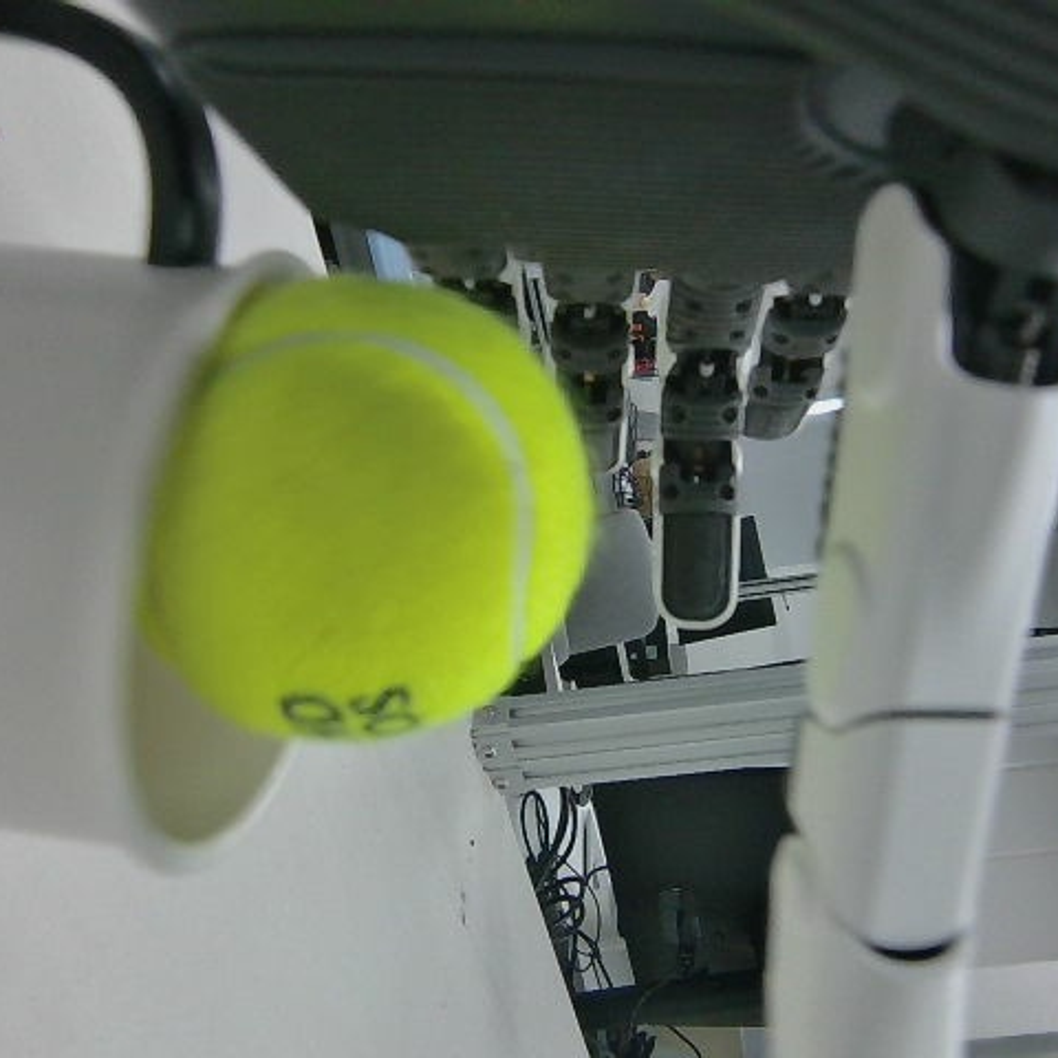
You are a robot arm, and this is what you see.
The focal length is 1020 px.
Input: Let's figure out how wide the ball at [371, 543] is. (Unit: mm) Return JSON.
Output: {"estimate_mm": 57}
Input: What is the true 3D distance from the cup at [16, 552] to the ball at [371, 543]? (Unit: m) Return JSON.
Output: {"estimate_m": 0.043}
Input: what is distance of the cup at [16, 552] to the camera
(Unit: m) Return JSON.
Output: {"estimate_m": 0.123}
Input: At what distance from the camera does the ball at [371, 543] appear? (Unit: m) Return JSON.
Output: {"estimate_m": 0.124}
